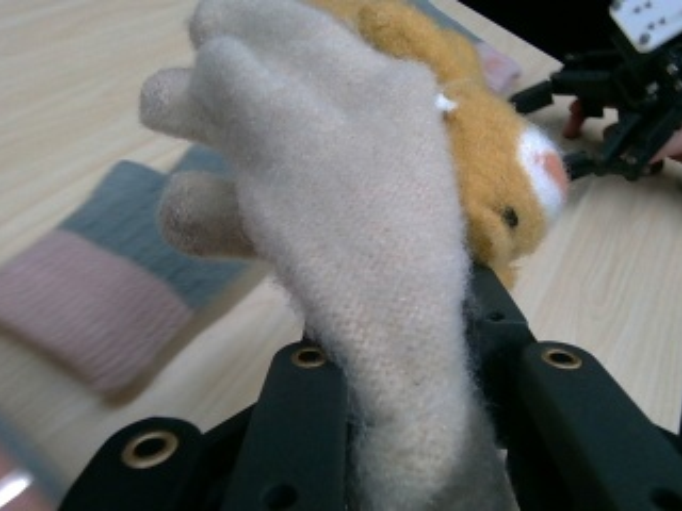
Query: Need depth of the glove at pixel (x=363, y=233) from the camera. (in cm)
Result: 8.3 centimeters
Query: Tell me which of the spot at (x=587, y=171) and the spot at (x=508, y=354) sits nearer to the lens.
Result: the spot at (x=508, y=354)
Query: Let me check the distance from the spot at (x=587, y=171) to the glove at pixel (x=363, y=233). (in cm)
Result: 32.4 centimeters
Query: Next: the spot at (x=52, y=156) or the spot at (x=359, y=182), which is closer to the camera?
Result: the spot at (x=359, y=182)
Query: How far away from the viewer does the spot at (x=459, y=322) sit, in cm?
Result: 8.3 centimeters
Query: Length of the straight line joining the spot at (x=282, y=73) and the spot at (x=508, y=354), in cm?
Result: 7.5 centimeters
